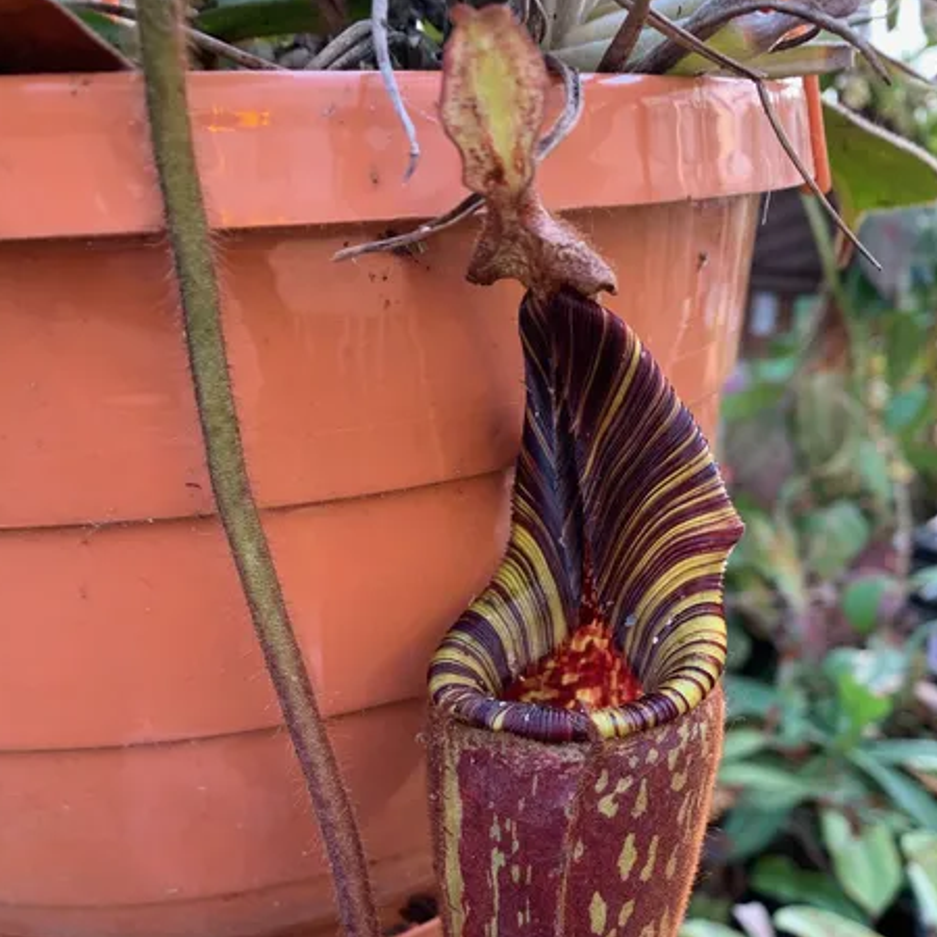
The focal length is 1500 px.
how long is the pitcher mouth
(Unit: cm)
7.4 cm

